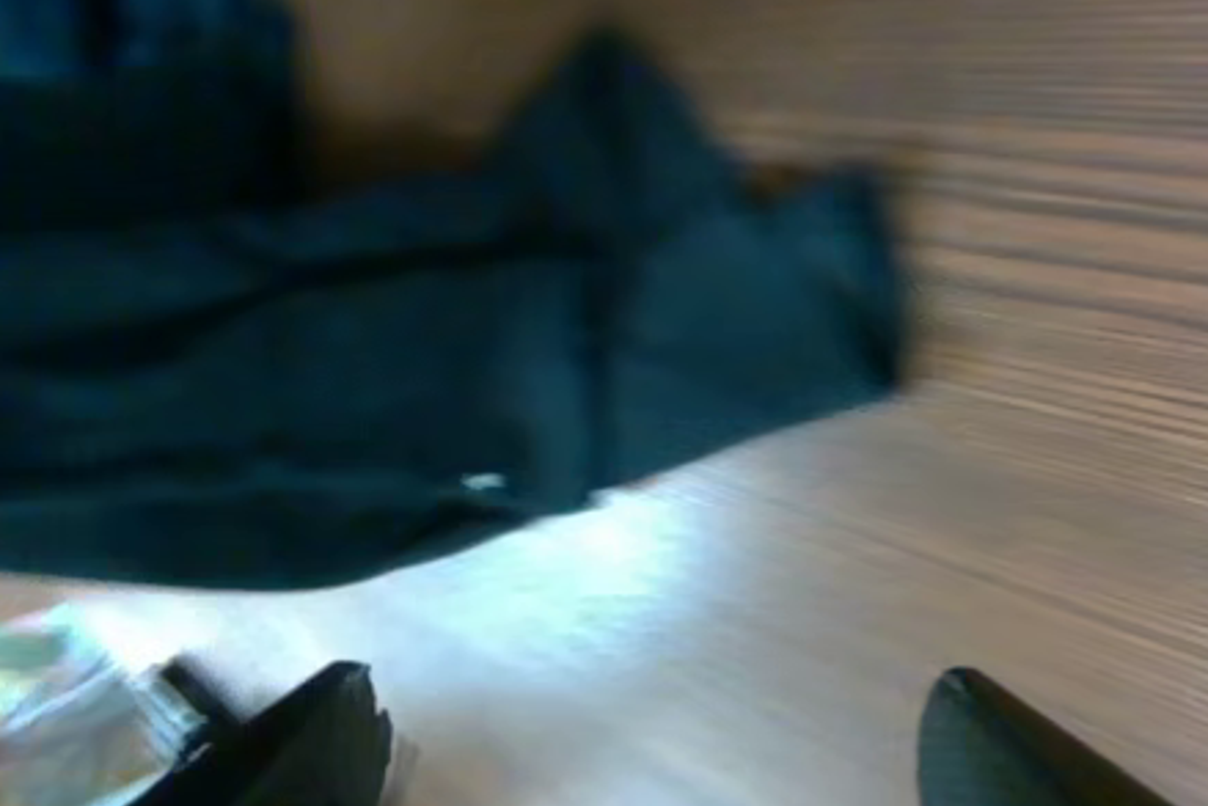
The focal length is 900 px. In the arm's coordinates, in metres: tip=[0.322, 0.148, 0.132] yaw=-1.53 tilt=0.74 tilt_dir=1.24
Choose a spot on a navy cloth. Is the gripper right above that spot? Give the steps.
Navy cloth: at (141, 375)
Where the gripper would land: (1063, 454)
Gap right in the picture: about -0.228 m
Gap up in the picture: about 0.005 m
Picture right, in the arm's axes = (cos(yaw), sin(yaw)) = (cos(-1.53), sin(-1.53)) = (0.041, -0.999)
Picture up, in the arm's axes = (-sin(yaw), cos(yaw)) = (0.999, 0.041)
Move = gap right * picture right + gap up * picture up = -0.228 * (0.041, -0.999) + 0.005 * (0.999, 0.041) = (-0.004, 0.228) m
Target = tip + move = (0.322, 0.148) + (-0.004, 0.228) = (0.318, 0.376) m
Distance to move = sqrt((-0.004)^2 + 0.228^2) = 0.228 m
Lined up (within 0.02 m)? 0.228 >= 0.02, so no
